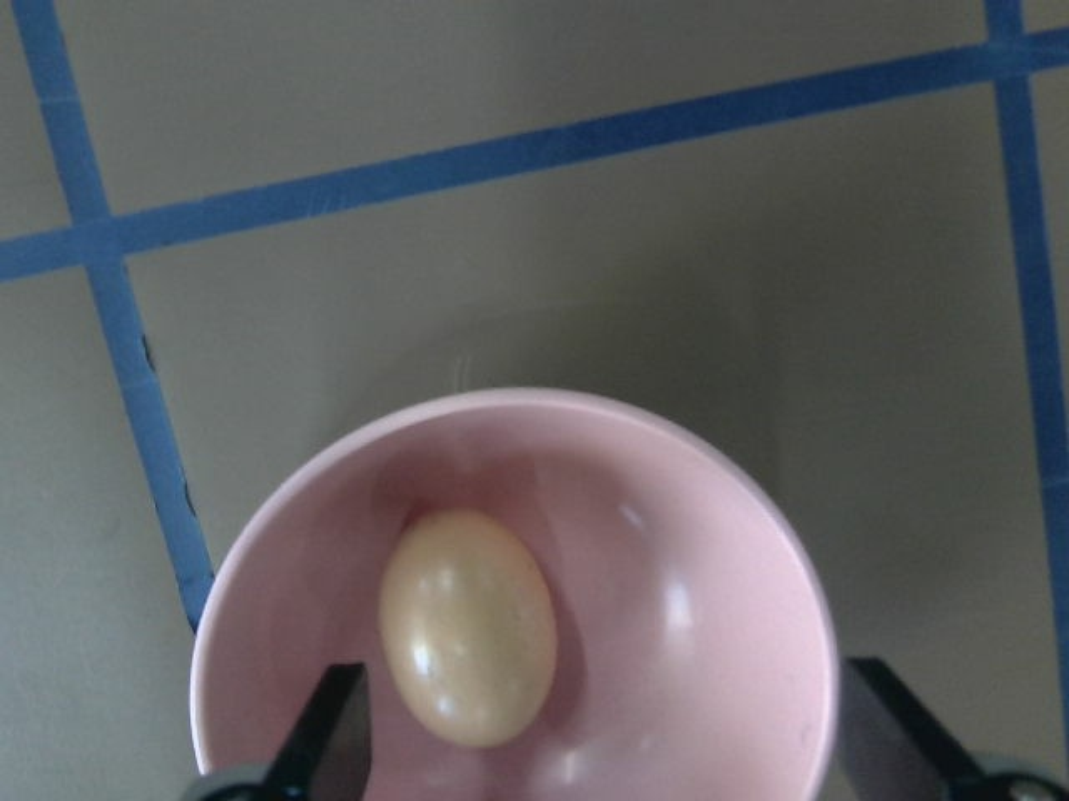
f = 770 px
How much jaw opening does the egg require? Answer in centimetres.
4.3 cm
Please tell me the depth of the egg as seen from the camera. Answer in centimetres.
18.6 cm
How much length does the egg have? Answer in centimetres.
6.0 cm
